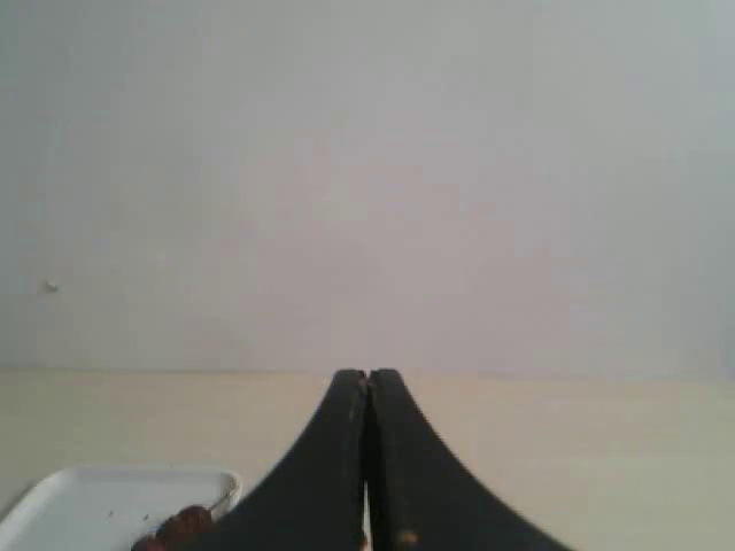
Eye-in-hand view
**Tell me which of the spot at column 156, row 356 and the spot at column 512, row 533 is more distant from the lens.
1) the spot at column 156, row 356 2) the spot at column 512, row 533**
1

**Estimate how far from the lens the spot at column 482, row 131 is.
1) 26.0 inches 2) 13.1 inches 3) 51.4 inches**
1

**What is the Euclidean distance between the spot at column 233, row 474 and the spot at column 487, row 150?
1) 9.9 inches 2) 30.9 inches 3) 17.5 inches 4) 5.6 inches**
3

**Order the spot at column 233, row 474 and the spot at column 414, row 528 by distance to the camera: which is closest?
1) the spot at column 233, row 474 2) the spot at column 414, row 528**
2

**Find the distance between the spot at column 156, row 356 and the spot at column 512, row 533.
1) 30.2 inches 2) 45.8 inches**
1

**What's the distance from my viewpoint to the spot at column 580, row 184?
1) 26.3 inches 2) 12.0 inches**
1

